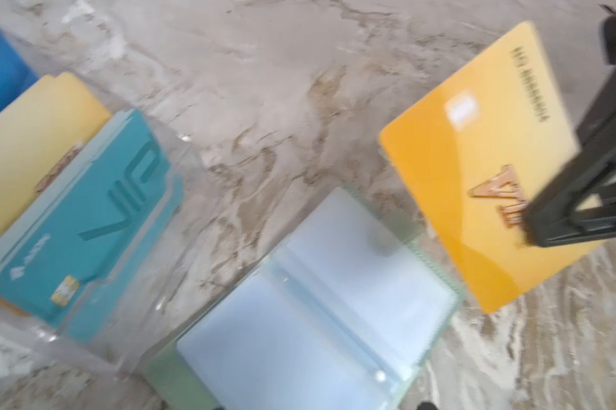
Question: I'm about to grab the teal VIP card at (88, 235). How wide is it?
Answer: Close to 5.4 cm.

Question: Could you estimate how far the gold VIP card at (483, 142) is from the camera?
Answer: I'd estimate 11.9 cm.

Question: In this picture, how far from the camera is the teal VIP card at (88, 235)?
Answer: The depth is 15.6 cm.

